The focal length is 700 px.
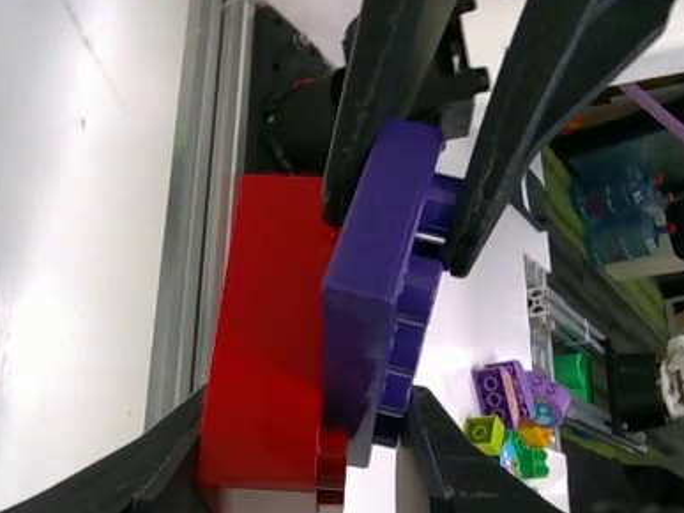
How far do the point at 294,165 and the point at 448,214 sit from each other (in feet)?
1.25

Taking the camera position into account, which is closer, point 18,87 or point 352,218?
point 352,218

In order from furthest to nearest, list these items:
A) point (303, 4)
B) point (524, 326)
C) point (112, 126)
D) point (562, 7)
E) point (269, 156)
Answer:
point (524, 326)
point (303, 4)
point (269, 156)
point (112, 126)
point (562, 7)

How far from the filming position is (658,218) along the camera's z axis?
4278mm

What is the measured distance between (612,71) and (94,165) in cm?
29.0

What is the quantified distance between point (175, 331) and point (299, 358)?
0.28 m

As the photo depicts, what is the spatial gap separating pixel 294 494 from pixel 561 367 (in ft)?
2.85

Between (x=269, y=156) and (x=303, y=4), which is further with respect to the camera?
(x=303, y=4)

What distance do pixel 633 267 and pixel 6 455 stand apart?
4.65 m

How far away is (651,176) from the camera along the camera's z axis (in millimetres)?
4394

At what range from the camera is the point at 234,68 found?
1.564ft

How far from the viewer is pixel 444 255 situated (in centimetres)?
10.6

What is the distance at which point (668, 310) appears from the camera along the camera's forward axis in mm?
6532

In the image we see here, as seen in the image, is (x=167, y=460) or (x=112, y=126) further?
(x=112, y=126)

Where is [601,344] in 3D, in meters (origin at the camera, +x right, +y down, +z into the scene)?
(0.379, 0.128, 1.010)

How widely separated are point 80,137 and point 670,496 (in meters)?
0.95

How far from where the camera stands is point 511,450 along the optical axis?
645mm

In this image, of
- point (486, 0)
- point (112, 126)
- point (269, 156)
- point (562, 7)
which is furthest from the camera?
point (269, 156)

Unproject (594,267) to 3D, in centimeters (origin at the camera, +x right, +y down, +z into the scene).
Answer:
(162.1, 7.8, 449.2)

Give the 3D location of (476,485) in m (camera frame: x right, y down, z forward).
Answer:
(0.018, 0.030, 0.088)

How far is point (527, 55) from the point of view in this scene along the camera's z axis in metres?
0.10

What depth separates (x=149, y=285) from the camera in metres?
0.38

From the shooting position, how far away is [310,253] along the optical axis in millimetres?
126
